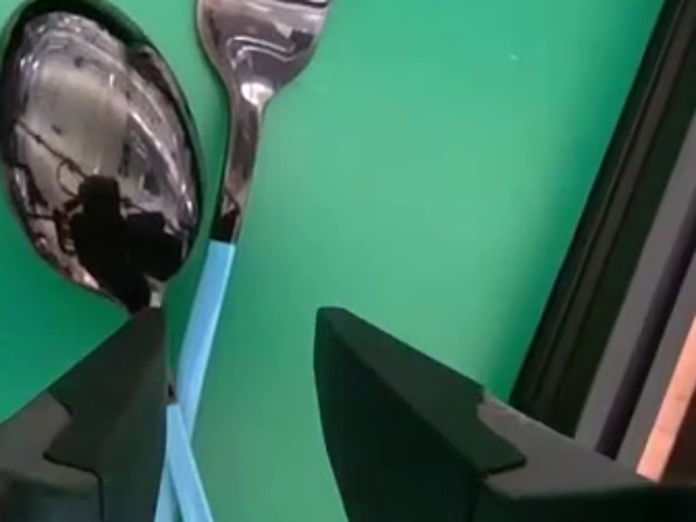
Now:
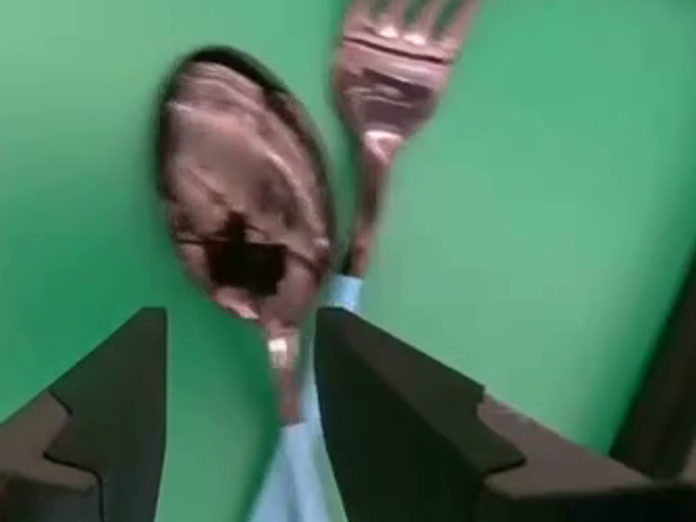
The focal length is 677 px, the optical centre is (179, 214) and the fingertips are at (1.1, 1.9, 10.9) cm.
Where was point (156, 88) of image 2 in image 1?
[3, 39]
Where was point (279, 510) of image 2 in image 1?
[166, 493]
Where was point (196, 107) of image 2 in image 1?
[47, 63]
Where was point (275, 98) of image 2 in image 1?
[136, 53]
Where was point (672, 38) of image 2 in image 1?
out of view
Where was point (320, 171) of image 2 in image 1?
[185, 132]
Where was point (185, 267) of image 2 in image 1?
[38, 243]
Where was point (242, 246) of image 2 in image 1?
[116, 217]
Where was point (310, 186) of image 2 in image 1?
[174, 147]
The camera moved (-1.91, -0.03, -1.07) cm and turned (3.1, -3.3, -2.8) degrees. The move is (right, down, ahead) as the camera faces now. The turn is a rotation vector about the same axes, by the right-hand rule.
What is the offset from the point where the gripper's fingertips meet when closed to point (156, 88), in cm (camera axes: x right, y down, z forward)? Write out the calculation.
Same point in image 1: (3, 39)
Lens distortion: small
Corrected for the turn = (3, 39) rotated by (-3.1, 3.3, 2.8) degrees = (54, 72)
Parallax in x = 54 - 156 = -102 px
Pixels from centre = 54 - 179 = -125 px
Depth = (focal length * move right - pixels from centre * move ahead) / parallax = (677 * (-1.91) - (-125) * (-1.07)) / (-102) = (-1293.07 - 133.75) / (-102) = -1426.82 / (-102) = 14.0 cm
Right of the camera = (x - centre x) * depth / focal length = (156 - 179) * 14.0 / 677 = -0.5 cm
Down from the camera = (y - centre y) * depth / focal length = (88 - 214) * 14.0 / 677 = -2.6 cm
Offset = (right, down, depth) - fingertips = (-0.5, -2.6, 14.0) - (1.1, 1.9, 10.9) = (-1.6, -4.5, 3.1) cm
Would the fingertips close on that exact spot? no
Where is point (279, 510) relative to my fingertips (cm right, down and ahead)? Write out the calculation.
Same point in image 1: (166, 493)
Lens distortion: small
Corrected for the turn = (166, 493) rotated by (-3.1, 3.3, 2.8) degrees = (190, 537)
Parallax in x = 190 - 279 = -89 px
Pixels from centre = 190 - 179 = 11 px
Depth = (focal length * move right - pixels from centre * move ahead) / parallax = (677 * (-1.91) - 11 * (-1.07)) / (-89) = (-1293.07 - (-11.77)) / (-89) = -1281.3 / (-89) = 14.4 cm
Right of the camera = (x - centre x) * depth / focal length = (279 - 179) * 14.4 / 677 = 2.1 cm
Down from the camera = (y - centre y) * depth / focal length = (510 - 214) * 14.4 / 677 = 6.3 cm
Offset = (right, down, depth) - fingertips = (2.1, 6.3, 14.4) - (1.1, 1.9, 10.9) = (1.0, 4.4, 3.5) cm
Would the fingertips close on that exact spot? no
